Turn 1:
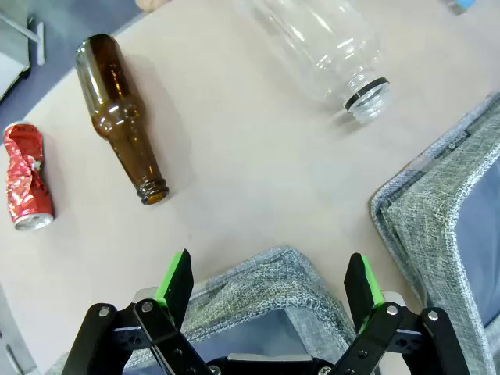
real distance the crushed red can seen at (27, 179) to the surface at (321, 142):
310 mm.
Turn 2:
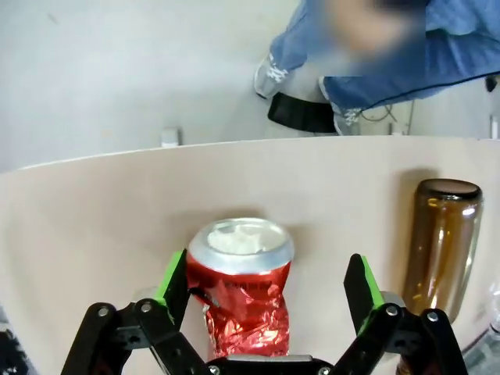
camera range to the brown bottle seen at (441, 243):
152 mm.
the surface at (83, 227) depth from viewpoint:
140 mm.
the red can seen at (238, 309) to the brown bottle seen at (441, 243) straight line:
134 mm.
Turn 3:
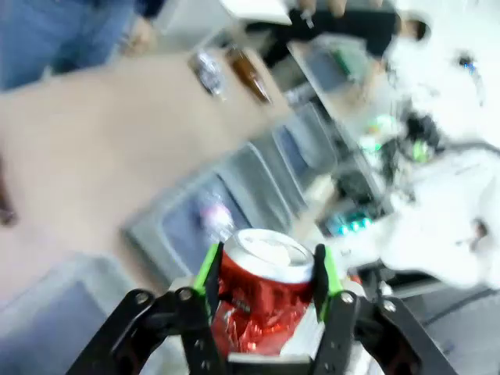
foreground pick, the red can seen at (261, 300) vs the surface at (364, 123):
The red can seen at (261, 300).
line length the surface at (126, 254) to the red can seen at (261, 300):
359 mm.
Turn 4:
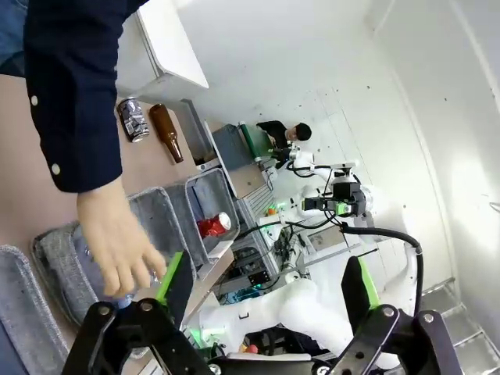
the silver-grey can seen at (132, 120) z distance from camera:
671 mm.
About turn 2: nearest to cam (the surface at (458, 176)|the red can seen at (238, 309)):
The red can seen at (238, 309).
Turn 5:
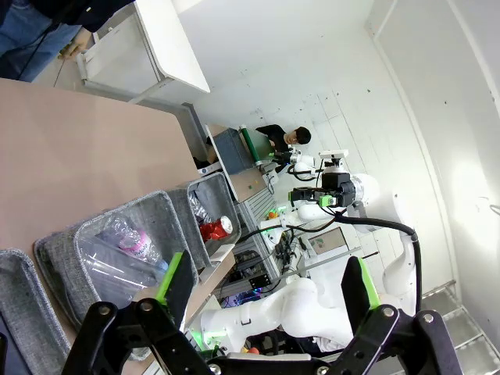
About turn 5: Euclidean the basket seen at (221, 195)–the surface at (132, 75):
1667 mm.
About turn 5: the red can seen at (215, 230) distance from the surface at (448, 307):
2663 mm.
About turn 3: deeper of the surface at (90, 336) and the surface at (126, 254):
The surface at (126, 254).
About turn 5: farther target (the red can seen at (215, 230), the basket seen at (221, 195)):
The basket.
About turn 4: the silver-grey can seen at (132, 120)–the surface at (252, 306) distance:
661 mm.
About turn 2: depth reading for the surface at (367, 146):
169 mm.
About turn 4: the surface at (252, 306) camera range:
858 mm.
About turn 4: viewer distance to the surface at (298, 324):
730 mm.
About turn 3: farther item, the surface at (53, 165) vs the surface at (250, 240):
The surface at (53, 165).
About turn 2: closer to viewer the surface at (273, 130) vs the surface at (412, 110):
The surface at (273, 130).
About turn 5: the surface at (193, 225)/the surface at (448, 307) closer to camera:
The surface at (193, 225).
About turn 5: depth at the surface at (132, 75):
2011 mm.
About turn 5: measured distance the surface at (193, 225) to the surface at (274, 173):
2085 mm.
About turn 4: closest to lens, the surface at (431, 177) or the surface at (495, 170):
The surface at (495, 170).
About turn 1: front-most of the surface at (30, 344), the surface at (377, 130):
The surface at (377, 130).
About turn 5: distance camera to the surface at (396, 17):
1917 mm.
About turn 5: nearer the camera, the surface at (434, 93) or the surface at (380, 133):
The surface at (434, 93).
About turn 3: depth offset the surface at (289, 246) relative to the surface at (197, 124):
-465 mm.
